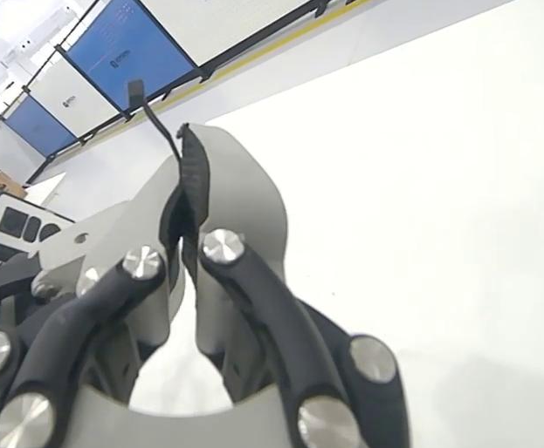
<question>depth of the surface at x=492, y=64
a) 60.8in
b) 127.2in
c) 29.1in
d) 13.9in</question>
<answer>d</answer>
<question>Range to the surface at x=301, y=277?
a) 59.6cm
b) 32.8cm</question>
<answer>b</answer>
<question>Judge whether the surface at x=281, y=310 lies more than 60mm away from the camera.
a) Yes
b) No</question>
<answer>a</answer>
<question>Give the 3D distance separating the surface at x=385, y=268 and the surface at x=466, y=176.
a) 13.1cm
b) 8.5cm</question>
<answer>b</answer>
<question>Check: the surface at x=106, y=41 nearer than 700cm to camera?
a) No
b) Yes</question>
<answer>b</answer>
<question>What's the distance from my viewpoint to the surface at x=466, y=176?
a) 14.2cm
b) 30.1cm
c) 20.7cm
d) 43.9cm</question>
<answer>b</answer>
